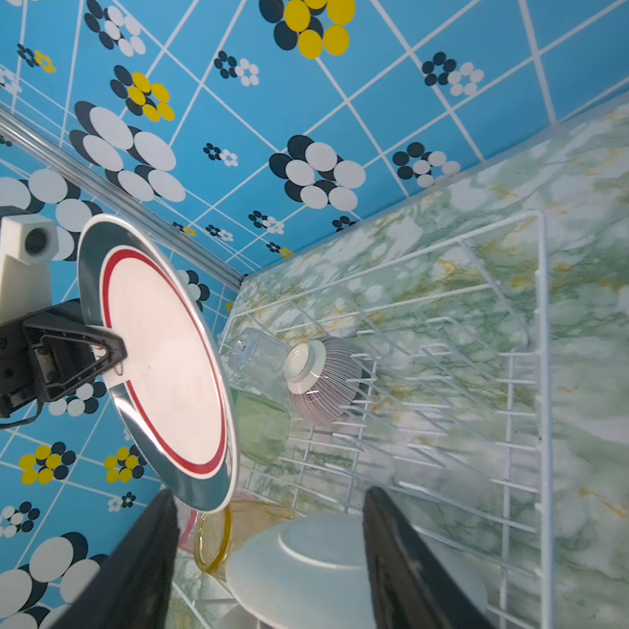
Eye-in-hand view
Dragging the plate at 168,389 to the left in the image: away from the centre or toward the centre?
Options: away from the centre | toward the centre
away from the centre
Facing the same way as the lens, would the plate at 168,389 be off to your left or right?
Options: right | left
left
